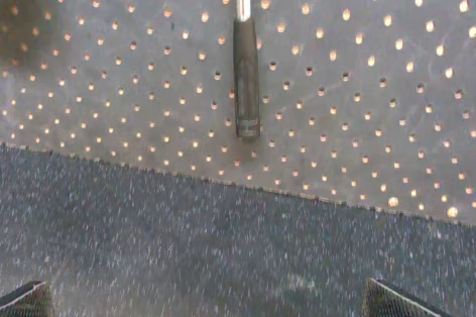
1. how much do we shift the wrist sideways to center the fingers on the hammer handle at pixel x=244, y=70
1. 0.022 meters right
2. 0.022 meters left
1.
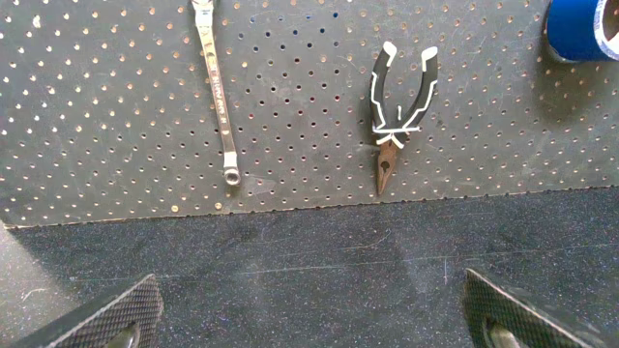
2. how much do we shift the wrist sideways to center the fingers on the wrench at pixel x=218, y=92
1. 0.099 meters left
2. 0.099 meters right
1.
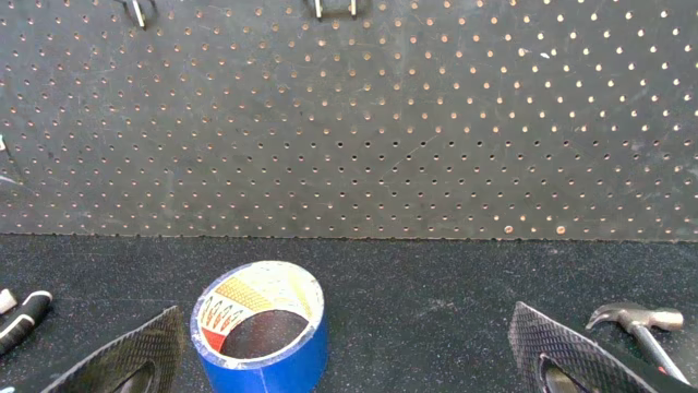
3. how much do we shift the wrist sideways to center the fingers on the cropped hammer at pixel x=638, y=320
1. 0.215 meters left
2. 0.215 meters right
2.
